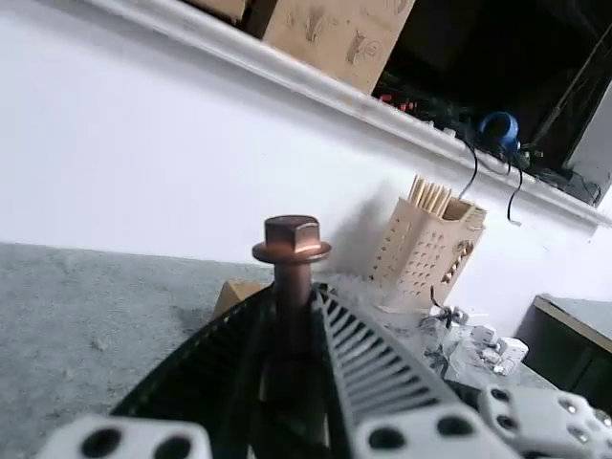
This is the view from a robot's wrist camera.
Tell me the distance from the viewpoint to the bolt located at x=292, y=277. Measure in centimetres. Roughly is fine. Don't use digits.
twelve centimetres

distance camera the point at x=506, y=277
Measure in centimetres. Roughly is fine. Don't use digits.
one hundred centimetres

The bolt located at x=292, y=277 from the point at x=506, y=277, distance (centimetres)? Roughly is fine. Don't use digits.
one hundred centimetres

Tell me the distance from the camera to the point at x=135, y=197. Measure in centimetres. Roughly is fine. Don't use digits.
forty-six centimetres

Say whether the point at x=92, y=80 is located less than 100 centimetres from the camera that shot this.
yes

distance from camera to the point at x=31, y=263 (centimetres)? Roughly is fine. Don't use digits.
forty centimetres

